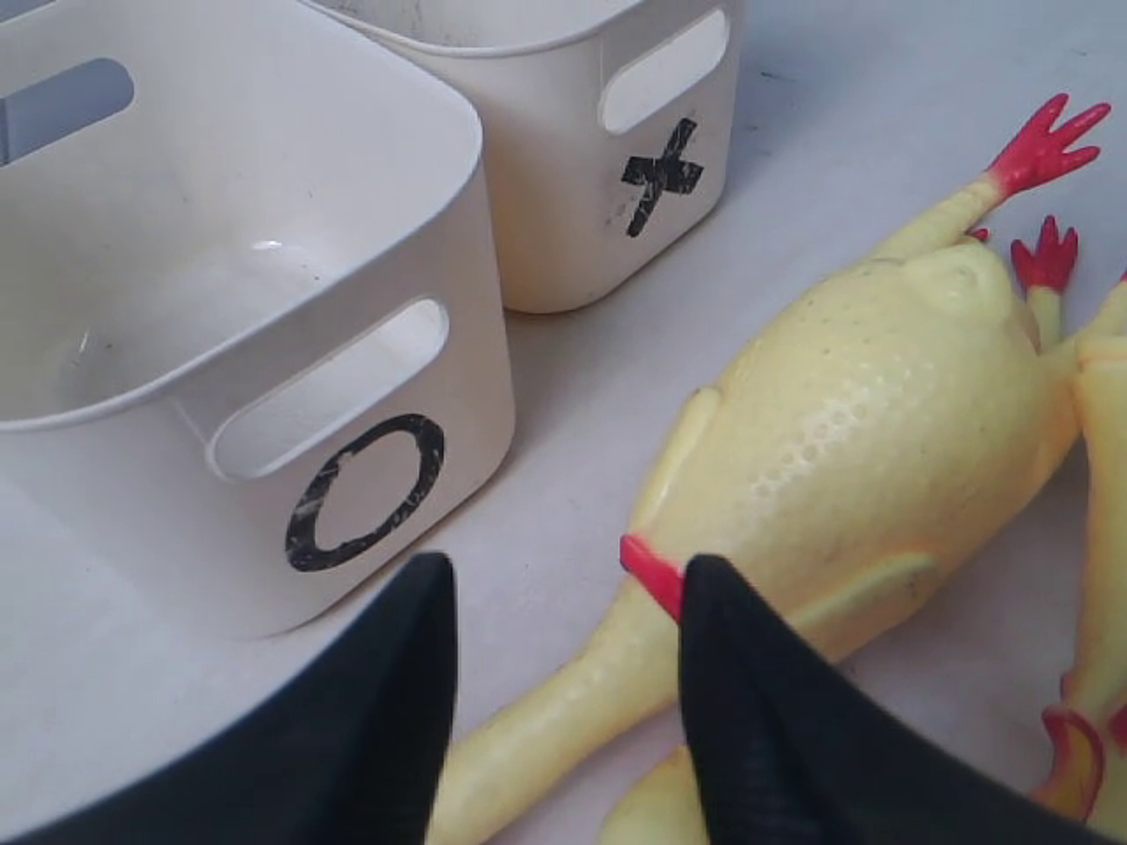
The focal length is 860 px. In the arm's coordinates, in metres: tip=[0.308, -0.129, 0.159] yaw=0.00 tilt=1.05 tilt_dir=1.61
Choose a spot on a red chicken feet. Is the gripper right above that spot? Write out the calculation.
Red chicken feet: at (1034, 159)
Spot straight below the gripper: below the picture
Error right in the picture ≈ 0.154 m
Error up in the picture ≈ 0.198 m
Picture right, in the arm's axes = (cos(yaw), sin(yaw)) = (cos(0.00), sin(0.00)) = (1.000, 0.000)
Picture up, in the arm's axes = (-sin(yaw), cos(yaw)) = (0.000, 1.000)
Move = error right × picture right + error up × picture up = 0.154 × (1.000, 0.000) + 0.198 × (0.000, 1.000) = (0.154, 0.198) m
New position = tip + move = (0.308, -0.129) + (0.154, 0.198) = (0.462, 0.069) m
Distance to move = √(0.154² + 0.198²) = 0.251 m
Lined up (within 0.02 m)? 0.251 ≥ 0.02, so no
